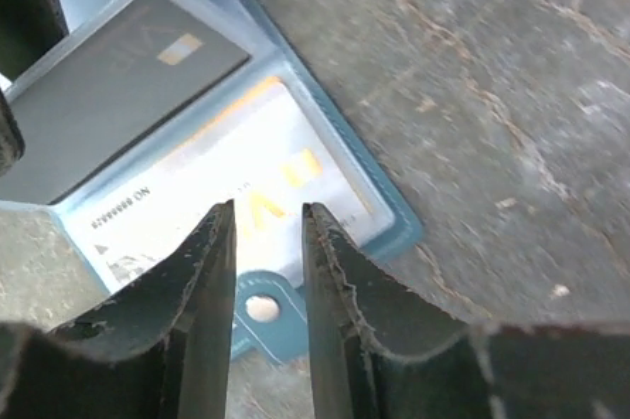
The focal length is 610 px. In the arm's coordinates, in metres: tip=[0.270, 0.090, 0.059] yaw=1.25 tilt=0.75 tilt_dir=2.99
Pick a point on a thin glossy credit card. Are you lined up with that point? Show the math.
Thin glossy credit card: pixel (254, 159)
Going straight down, the gripper lands at: (291, 179)
Gap right in the picture ≈ -0.011 m
Gap up in the picture ≈ 0.006 m
Picture right, in the arm's axes = (cos(yaw), sin(yaw)) = (cos(1.25), sin(1.25)) = (0.315, 0.949)
Picture up, in the arm's axes = (-sin(yaw), cos(yaw)) = (-0.949, 0.315)
Move = gap right × picture right + gap up × picture up = -0.011 × (0.315, 0.949) + 0.006 × (-0.949, 0.315) = (-0.009, -0.009) m
Target = tip + move = (0.270, 0.090) + (-0.009, -0.009) = (0.261, 0.081) m
Distance to move = √((-0.009)² + (-0.009)²) = 0.013 m
Lined up (within 0.02 m)? 0.013 < 0.02, so yes
